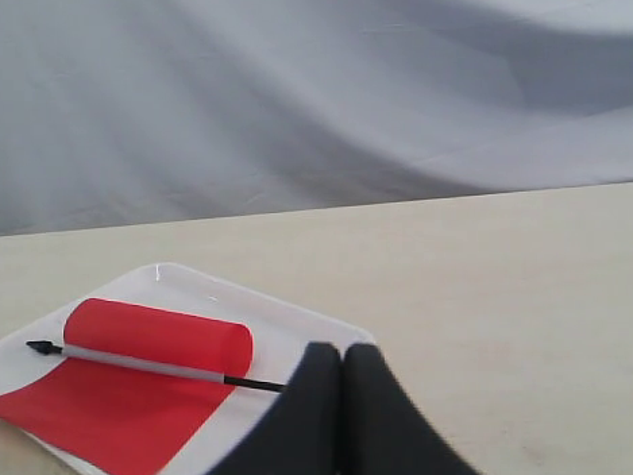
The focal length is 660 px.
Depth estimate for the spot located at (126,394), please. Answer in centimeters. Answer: The camera sees the spot located at (126,394) at a depth of 46.1 cm.
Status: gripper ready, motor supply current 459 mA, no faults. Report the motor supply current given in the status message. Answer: The motor supply current is 459 mA.
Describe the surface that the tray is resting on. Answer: A flat, pale beige tabletop
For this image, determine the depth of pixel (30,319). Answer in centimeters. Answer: Pixel (30,319) has a depth from the camera of 58.0 cm.
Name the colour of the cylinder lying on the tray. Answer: Red
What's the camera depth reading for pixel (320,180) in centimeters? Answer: As far as I can tell, pixel (320,180) is 126.9 cm from the camera.
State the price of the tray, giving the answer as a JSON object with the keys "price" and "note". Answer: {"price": null, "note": "The price can't be told from the photo."}
